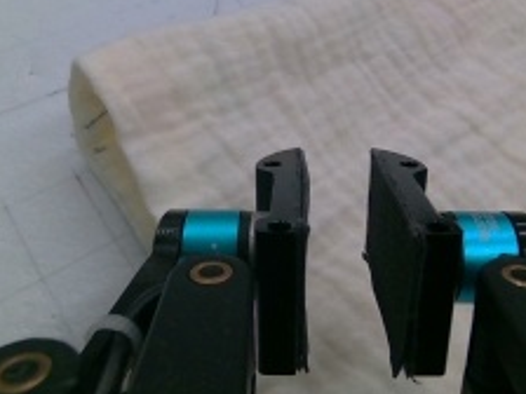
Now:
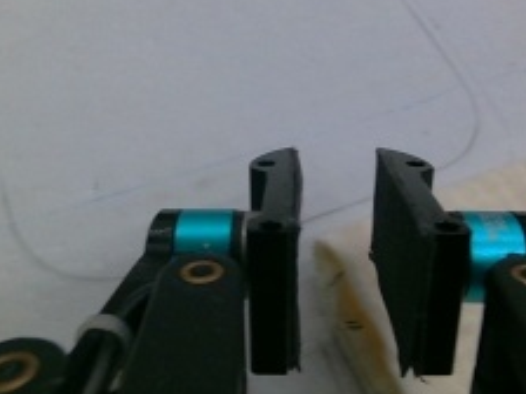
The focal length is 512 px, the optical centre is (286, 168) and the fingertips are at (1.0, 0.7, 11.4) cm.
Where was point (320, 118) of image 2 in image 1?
[77, 15]
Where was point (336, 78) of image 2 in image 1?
out of view
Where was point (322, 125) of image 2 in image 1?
[79, 20]
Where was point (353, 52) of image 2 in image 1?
out of view
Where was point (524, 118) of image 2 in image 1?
out of view
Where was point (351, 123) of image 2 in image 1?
[105, 16]
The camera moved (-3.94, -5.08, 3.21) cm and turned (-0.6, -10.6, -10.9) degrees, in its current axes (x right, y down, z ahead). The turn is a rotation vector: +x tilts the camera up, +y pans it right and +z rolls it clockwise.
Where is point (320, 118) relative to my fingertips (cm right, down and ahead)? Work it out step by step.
Same point in image 1: (77, 15)
Lens distortion: small
Corrected for the turn = (77, 15) rotated by (0.6, 10.6, 10.9) degrees = (211, -9)
Disparity in y = -9 - 118 = -127 px
Pixels from centre = -9 - 168 = -177 px
Depth = (focal length × move down - pixels from centre × move ahead) / disparity = (512 × (-5.08) - (-177) × 3.21) / (-127) = (-2600.96 - (-568.17)) / (-127) = -2032.79 / (-127) = 16.0 cm
Right of the camera = (x - centre x) × depth / focal length = (320 - 286) × 16.0 / 512 = 1.1 cm
Down from the camera = (y - centre y) × depth / focal length = (118 - 168) × 16.0 / 512 = -1.6 cm
Offset = (right, down, depth) - fingertips = (1.1, -1.6, 16.0) - (1.0, 0.7, 11.4) = (0.1, -2.3, 4.6) cm
Would closing now pinch that exact spot? no
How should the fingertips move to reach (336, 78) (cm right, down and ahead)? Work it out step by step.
Same point in image 1: out of view, so can't triangulate
Depth by eye ≈ 16.8 cm
Right of the camera = (x - centre x) × depth / focal length = (336 - 286) × 16.8 / 512 = 1.6 cm
Down from the camera = (y - centre y) × depth / focal length = (78 - 168) × 16.8 / 512 = -3.0 cm
Offset = (right, down, depth) - fingertips = (1.6, -3.0, 16.8) - (1.0, 0.7, 11.4) = (0.6, -3.7, 5.4) cm
Would closing now pinch that exact spot? no
